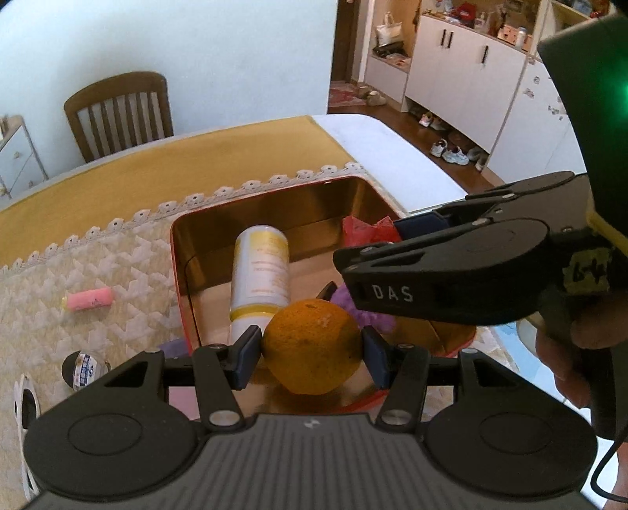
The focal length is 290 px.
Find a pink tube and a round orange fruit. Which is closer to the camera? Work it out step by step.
Pink tube: at (94, 298), depth ≈ 22.3 cm
Round orange fruit: at (310, 342), depth ≈ 12.9 cm
Depths: 12.9 < 22.3
Closer: round orange fruit
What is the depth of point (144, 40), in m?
0.668
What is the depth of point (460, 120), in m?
1.805
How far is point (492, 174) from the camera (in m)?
1.716
